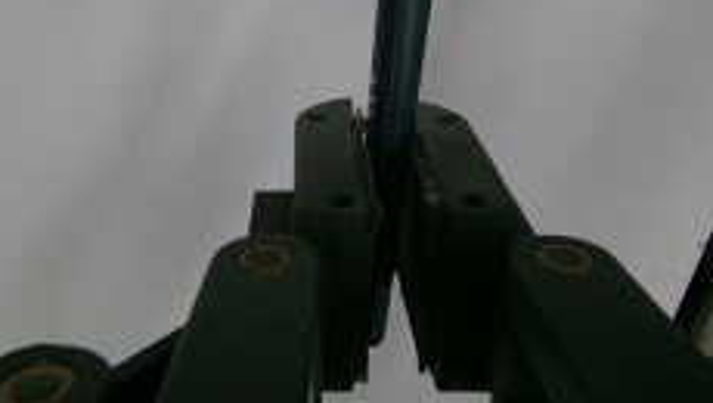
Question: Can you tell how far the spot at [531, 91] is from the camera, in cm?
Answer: It's about 17.5cm away.

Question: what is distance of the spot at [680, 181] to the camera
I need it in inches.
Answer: 7.4in from the camera.

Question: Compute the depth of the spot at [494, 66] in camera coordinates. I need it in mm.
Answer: 172mm or so.

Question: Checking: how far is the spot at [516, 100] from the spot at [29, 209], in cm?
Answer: Around 12.1cm.

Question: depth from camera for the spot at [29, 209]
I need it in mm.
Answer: 148mm from the camera.

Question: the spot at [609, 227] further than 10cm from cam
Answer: Yes.

